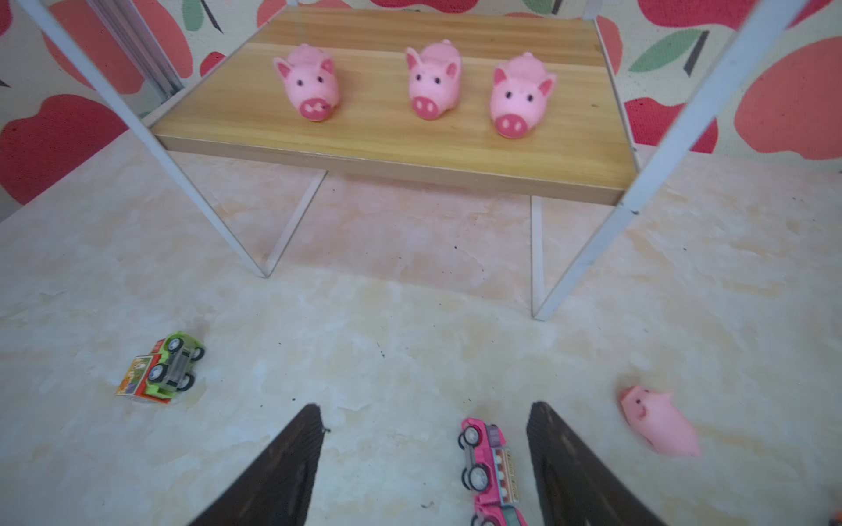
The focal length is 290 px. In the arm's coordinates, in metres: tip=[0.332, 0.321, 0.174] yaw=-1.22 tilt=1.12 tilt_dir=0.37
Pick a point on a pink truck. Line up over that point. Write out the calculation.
Pink truck: at (485, 459)
Going straight down, the gripper lands at: (432, 464)
Error right in the picture ≈ 0.037 m
Error up in the picture ≈ 0.001 m
Picture right, in the arm's axes = (cos(yaw), sin(yaw)) = (cos(-1.22), sin(-1.22)) = (0.344, -0.939)
Picture up, in the arm's axes = (-sin(yaw), cos(yaw)) = (0.939, 0.344)
Move = error right × picture right + error up × picture up = 0.037 × (0.344, -0.939) + 0.001 × (0.939, 0.344) = (0.014, -0.034) m
Target = tip + move = (0.332, 0.321) + (0.014, -0.034) = (0.346, 0.287) m
Distance to move = √(0.014² + (-0.034)²) = 0.037 m
Lined up before the move (within 0.02 m)? 0.037 ≥ 0.02, so no
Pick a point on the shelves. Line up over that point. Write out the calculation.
Shelves: at (387, 136)
Going straight down, the gripper lands at: (432, 464)
Error right in the picture ≈ -0.025 m
Error up in the picture ≈ 0.145 m
Picture right, in the arm's axes = (cos(yaw), sin(yaw)) = (cos(-1.22), sin(-1.22)) = (0.344, -0.939)
Picture up, in the arm's axes = (-sin(yaw), cos(yaw)) = (0.939, 0.344)
Move = error right × picture right + error up × picture up = -0.025 × (0.344, -0.939) + 0.145 × (0.939, 0.344) = (0.128, 0.073) m
Target = tip + move = (0.332, 0.321) + (0.128, 0.073) = (0.460, 0.394) m
Distance to move = √(0.128² + 0.073²) = 0.147 m
Lined up before the move (within 0.02 m)? 0.147 ≥ 0.02, so no
